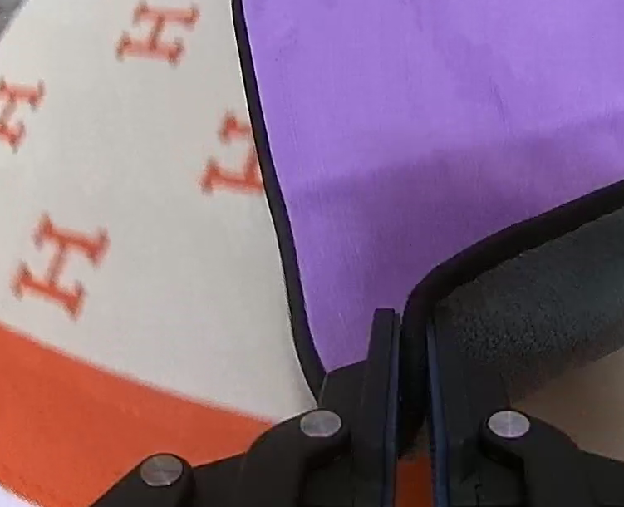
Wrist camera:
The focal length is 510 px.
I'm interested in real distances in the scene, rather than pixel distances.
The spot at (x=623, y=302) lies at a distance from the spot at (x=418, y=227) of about 11 cm.
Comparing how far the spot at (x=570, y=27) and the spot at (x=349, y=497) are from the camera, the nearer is the spot at (x=349, y=497).
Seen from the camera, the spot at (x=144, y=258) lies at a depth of 24 cm.
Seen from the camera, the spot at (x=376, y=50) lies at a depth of 26 cm.
